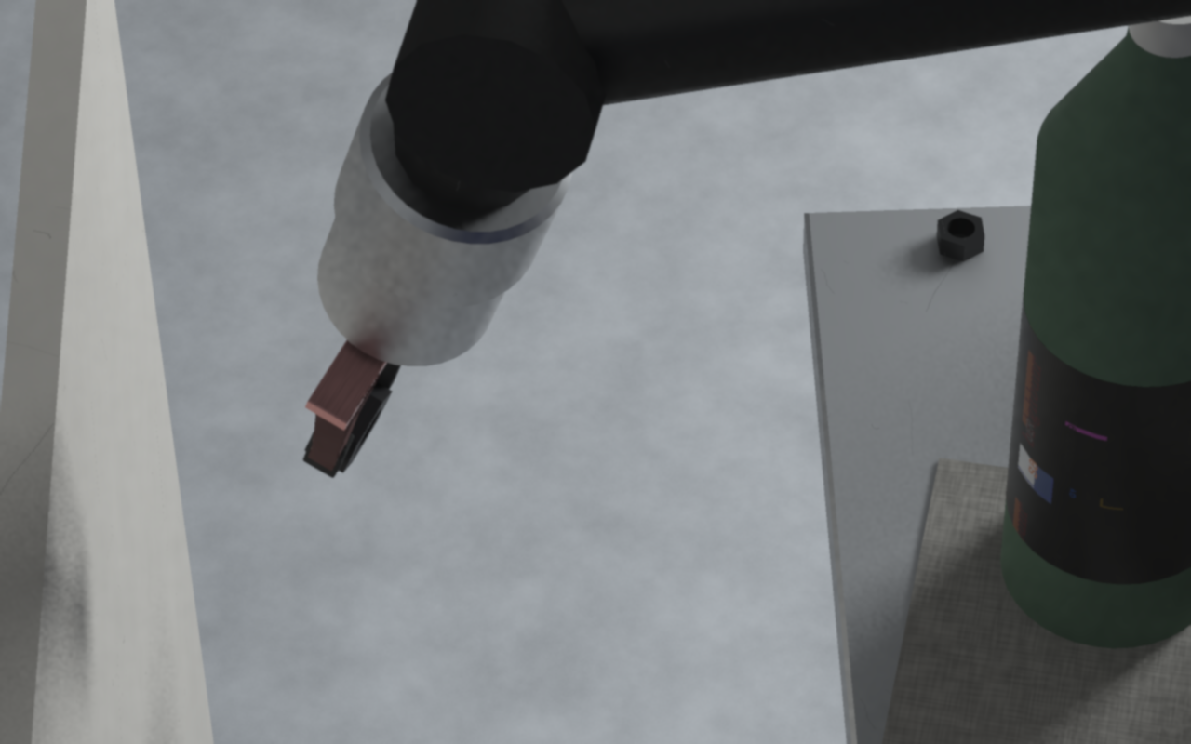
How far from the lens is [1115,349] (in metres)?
1.561

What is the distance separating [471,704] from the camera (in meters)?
2.810

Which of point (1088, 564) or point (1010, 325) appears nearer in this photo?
point (1088, 564)

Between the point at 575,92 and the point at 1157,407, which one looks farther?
the point at 1157,407

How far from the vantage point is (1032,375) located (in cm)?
160.8

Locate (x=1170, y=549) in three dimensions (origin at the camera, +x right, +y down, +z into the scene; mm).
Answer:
(223, 69, 1647)

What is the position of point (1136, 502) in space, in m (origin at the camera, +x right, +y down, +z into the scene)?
(0.207, 0.050, 1.622)

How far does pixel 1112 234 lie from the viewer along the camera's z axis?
152.0 centimetres

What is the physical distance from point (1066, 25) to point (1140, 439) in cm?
33.8

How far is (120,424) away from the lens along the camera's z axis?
5.698 feet

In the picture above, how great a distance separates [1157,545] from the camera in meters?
1.642

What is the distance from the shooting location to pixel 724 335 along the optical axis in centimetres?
303.2

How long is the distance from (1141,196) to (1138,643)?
24.5 centimetres

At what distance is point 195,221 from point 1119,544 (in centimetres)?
156.8

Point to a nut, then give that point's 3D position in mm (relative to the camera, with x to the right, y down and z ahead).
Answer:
[960, 227], at (159, -63, 1843)

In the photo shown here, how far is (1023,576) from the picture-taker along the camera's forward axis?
1.687 m

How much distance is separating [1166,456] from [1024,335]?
0.070m

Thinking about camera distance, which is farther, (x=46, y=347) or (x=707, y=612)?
(x=707, y=612)
